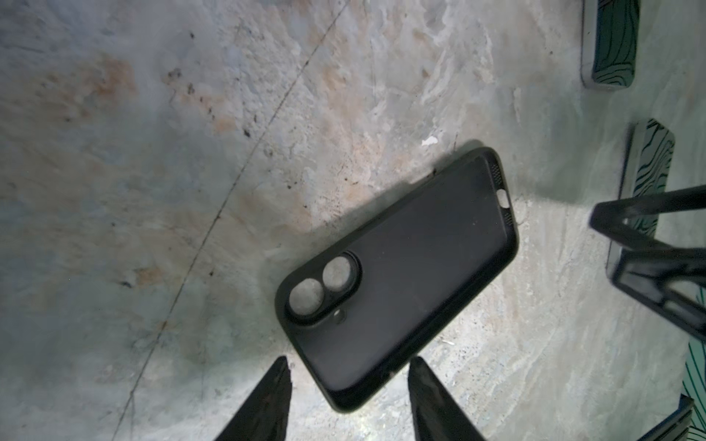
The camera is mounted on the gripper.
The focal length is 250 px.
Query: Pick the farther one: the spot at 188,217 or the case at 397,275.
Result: the case at 397,275
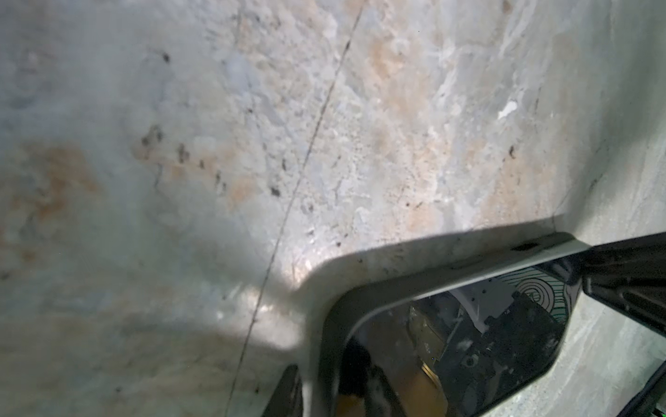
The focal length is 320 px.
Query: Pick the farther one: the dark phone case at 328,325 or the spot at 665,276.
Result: the spot at 665,276
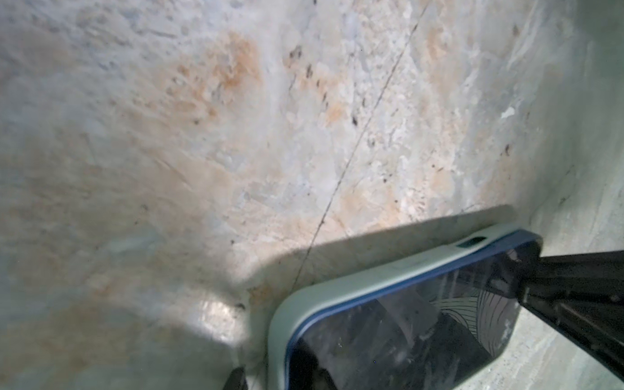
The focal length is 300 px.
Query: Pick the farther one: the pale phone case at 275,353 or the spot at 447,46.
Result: the spot at 447,46
